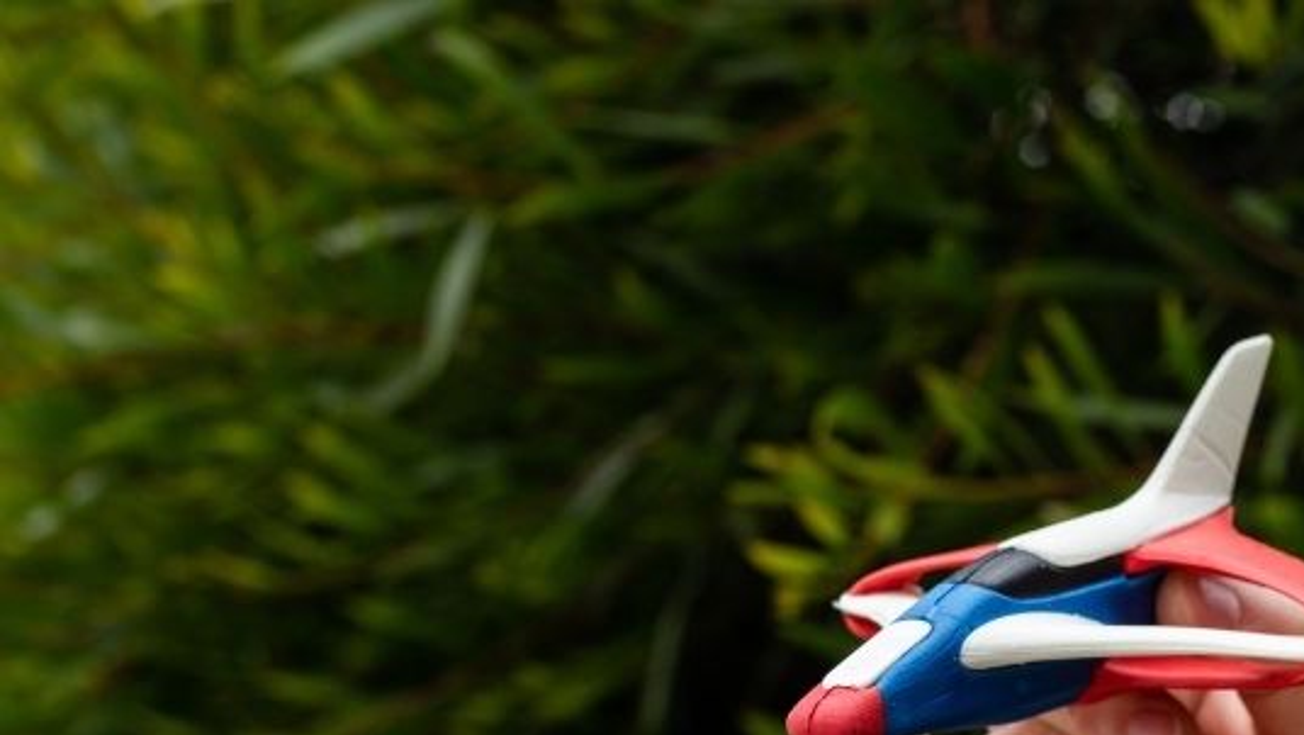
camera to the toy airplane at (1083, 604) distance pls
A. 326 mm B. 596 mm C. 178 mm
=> B.
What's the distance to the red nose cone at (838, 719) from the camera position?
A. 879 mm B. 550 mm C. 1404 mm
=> B.
